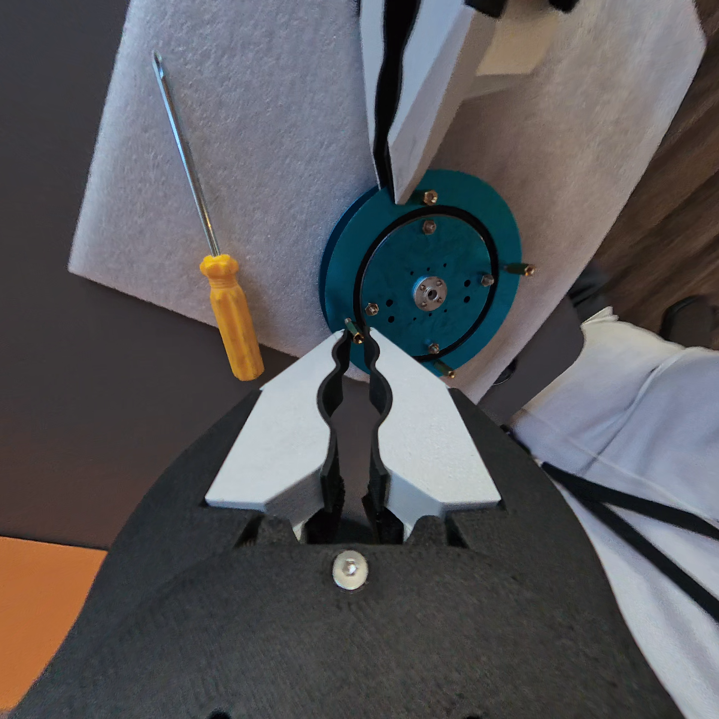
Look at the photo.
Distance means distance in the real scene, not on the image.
### How far is the spot at pixel (412, 118) away from the spot at pixel (35, 567)?
It's about 33.7 centimetres.

### the spot at pixel (412, 118) further than 8 centimetres from cam
Yes

### Depth to the spot at pixel (189, 480), please.
Its depth is about 6.9 centimetres.

### What is the distance between the camera and the spot at pixel (77, 697)?
I'd estimate 3.9 centimetres.

### checking depth order, the spot at pixel (605, 84) or the spot at pixel (525, 525) nearer the camera?
The spot at pixel (525, 525) sits closer.

### Please give distance of the spot at pixel (605, 84) from the spot at pixel (525, 525).
Around 24.7 centimetres, point to point.

### Along the viewing direction, how far away is the spot at pixel (512, 109)?
That's 16.2 centimetres.

### From the spot at pixel (189, 480), how far is the spot at pixel (77, 697)?
Roughly 3.4 centimetres.

